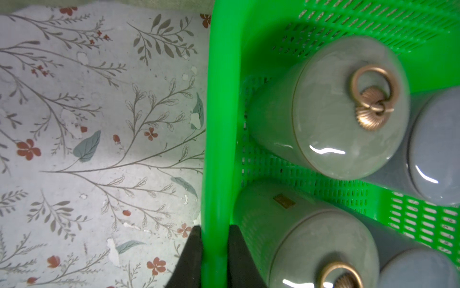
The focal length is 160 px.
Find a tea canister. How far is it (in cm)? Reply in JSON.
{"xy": [328, 115], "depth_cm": 8.4}
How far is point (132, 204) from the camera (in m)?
0.166
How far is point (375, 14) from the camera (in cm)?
11.6
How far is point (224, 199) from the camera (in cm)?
7.5
